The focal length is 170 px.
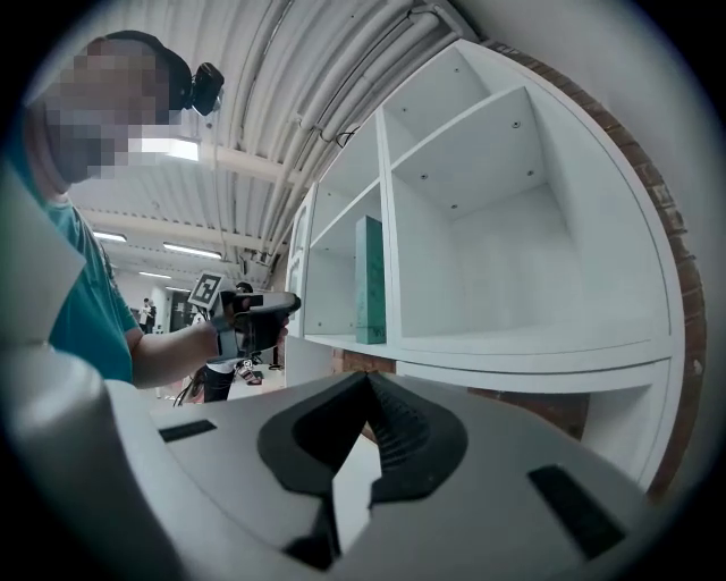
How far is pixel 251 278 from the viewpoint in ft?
12.889

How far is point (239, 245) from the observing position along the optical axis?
295.9 cm

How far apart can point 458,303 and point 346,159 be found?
0.616 metres

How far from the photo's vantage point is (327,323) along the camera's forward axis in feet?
1.948

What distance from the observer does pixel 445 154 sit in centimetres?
23.2

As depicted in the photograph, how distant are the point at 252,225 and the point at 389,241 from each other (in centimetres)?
330.6

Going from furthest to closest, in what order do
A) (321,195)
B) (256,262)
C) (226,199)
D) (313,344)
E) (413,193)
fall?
(256,262), (226,199), (313,344), (321,195), (413,193)

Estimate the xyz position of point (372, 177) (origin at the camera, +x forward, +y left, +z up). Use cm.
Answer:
(62.9, -3.1, 45.5)

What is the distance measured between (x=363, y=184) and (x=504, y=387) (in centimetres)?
78.1

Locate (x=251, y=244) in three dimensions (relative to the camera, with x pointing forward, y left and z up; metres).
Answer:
(3.053, 2.301, 0.903)

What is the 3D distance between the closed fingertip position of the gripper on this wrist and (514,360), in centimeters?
13.6

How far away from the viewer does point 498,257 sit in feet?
1.046

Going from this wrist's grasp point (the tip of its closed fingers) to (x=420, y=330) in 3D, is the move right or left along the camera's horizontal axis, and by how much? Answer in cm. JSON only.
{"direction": "right", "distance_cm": 8.7}

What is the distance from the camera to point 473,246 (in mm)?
367

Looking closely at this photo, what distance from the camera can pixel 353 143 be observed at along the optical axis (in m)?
0.483

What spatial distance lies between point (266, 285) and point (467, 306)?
4.477m

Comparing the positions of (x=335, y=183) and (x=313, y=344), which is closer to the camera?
(x=335, y=183)

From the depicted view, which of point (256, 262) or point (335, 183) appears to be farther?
point (256, 262)

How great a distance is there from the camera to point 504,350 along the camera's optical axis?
0.402ft

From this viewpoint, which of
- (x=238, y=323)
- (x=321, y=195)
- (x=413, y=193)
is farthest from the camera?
(x=321, y=195)

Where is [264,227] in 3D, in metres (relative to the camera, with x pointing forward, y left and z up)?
(2.016, 1.324, 0.815)

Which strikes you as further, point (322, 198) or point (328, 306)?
point (322, 198)

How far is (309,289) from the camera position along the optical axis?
0.575 meters

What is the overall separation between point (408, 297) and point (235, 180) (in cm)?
259.3

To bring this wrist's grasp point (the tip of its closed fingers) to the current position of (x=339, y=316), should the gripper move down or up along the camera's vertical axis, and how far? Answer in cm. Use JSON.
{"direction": "down", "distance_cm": 4.7}

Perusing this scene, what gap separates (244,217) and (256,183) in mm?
926

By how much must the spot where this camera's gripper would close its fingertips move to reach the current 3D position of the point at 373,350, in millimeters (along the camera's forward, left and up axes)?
(151, -21, -42)
